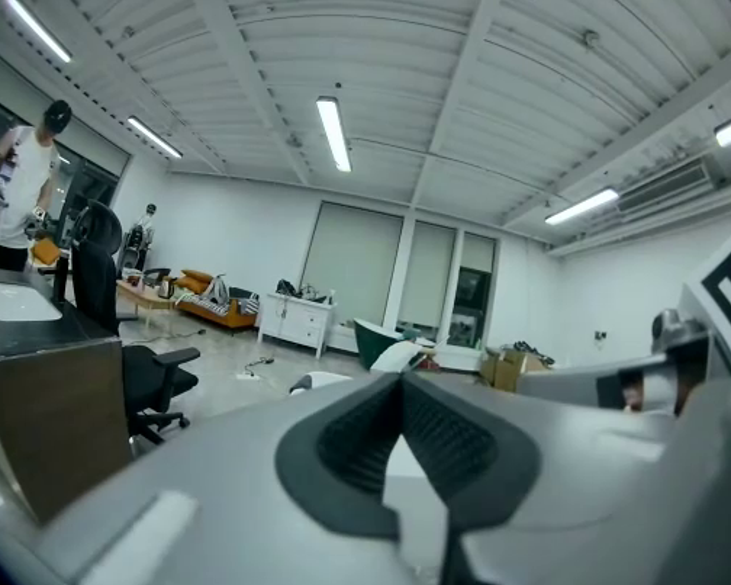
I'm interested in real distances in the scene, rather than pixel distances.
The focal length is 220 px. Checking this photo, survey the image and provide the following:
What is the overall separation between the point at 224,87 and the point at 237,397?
3.05m

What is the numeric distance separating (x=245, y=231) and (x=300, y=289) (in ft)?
5.06

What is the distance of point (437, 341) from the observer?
3.56 m

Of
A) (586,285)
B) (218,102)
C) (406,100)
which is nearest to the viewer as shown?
(406,100)

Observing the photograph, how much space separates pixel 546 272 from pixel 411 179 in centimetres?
318.0

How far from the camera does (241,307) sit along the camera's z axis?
10.082 feet

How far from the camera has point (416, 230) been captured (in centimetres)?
365.5

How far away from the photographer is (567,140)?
126.6 cm

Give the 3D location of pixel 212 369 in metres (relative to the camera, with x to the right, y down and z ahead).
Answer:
(-1.479, 0.767, 1.902)

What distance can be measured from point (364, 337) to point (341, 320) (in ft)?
2.99

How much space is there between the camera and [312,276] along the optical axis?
371.8 centimetres

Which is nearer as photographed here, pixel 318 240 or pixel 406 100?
pixel 406 100

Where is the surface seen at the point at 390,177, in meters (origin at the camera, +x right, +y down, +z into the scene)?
(0.358, -1.725, 2.983)

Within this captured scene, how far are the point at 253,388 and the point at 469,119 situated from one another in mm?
3180

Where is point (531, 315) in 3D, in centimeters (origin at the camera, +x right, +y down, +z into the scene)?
(304.0, 51.3, 338.2)

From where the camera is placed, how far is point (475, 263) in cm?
361.2

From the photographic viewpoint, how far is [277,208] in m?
3.66

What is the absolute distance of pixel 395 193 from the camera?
11.071 feet

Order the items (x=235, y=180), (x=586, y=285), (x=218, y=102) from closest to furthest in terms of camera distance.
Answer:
(x=218, y=102) → (x=586, y=285) → (x=235, y=180)

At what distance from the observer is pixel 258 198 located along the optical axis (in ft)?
12.04

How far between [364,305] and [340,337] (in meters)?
0.67

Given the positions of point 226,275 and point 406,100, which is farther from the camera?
point 226,275
